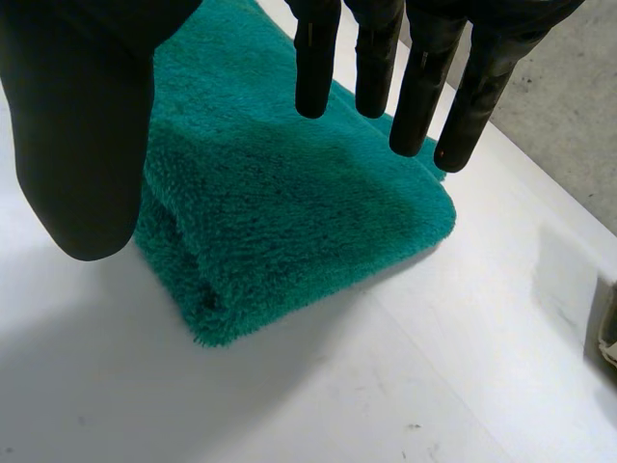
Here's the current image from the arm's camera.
estimated depth of pixel (362, 413) = 0.140 m
estimated depth of pixel (559, 129) = 0.568 m
estimated depth of pixel (40, 266) = 0.115 m
estimated depth of pixel (355, 68) = 0.408 m
estimated depth of pixel (186, 421) = 0.109 m
estimated depth of pixel (578, 435) = 0.196 m
pixel (552, 40) z distance from camera = 0.545 m
